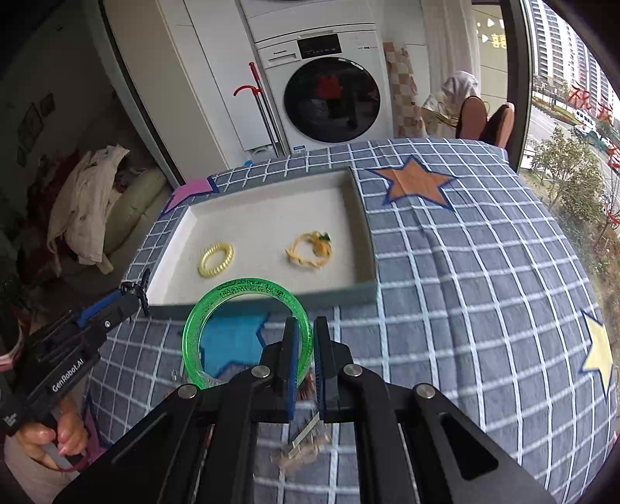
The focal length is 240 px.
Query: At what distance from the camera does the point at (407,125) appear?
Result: 112.1 centimeters
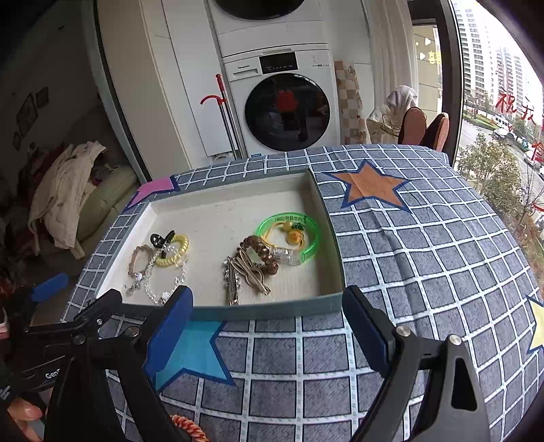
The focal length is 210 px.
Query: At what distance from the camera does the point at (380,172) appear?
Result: 32.6 centimeters
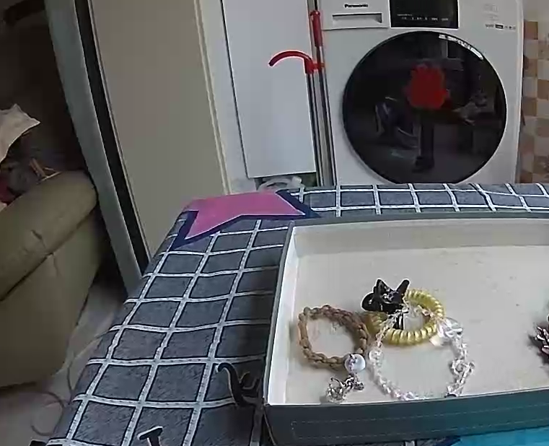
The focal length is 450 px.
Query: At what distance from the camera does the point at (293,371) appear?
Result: 26.8 centimeters
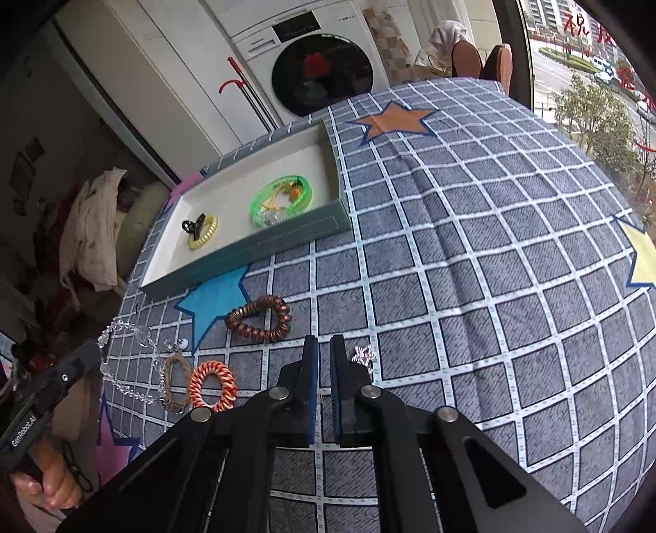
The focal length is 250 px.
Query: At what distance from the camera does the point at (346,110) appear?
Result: 39.4 centimeters
